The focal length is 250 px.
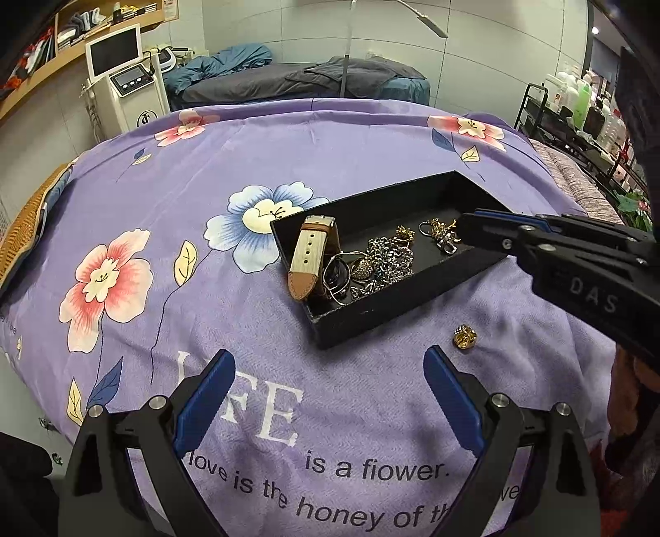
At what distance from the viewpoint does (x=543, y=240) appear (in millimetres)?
75

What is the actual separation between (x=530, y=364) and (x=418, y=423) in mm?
97

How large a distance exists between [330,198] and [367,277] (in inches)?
4.66

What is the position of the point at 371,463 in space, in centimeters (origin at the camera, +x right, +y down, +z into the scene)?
(2.4, 10.7, 11.7)

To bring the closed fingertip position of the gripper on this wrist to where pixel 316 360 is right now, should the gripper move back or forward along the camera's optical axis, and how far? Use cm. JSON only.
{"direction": "forward", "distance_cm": 2.8}

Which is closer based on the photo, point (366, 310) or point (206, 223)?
point (366, 310)

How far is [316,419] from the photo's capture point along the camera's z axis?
13.5 centimetres

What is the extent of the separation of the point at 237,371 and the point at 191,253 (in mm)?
135

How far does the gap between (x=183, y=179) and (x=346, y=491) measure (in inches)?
16.06

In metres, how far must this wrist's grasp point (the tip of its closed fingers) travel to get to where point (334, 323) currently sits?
0.01

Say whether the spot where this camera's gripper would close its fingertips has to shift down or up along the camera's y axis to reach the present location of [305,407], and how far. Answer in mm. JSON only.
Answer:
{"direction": "down", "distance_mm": 43}

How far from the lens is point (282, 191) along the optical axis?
0.28 metres

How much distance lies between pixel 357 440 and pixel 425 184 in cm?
22.0

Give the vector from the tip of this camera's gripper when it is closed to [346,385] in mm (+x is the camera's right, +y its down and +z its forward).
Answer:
(11, 31, 18)

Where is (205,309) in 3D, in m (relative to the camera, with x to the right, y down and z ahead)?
(-0.097, 0.023, 0.180)

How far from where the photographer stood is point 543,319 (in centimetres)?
15.1

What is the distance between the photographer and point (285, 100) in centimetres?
42.5

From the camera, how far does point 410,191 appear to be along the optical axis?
0.711 feet

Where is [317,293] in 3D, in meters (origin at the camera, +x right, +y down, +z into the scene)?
(-0.008, 0.009, 0.165)

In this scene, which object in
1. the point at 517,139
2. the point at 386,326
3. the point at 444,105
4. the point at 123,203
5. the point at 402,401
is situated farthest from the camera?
the point at 444,105

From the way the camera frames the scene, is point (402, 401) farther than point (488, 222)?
Yes

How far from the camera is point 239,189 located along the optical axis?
0.29 metres

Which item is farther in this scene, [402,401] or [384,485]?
[402,401]

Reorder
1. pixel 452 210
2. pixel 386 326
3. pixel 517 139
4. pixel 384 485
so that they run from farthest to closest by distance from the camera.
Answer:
1. pixel 517 139
2. pixel 452 210
3. pixel 386 326
4. pixel 384 485

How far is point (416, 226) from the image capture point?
0.755 ft

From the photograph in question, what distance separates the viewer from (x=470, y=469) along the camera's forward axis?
0.337ft

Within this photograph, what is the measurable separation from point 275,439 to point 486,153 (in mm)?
449
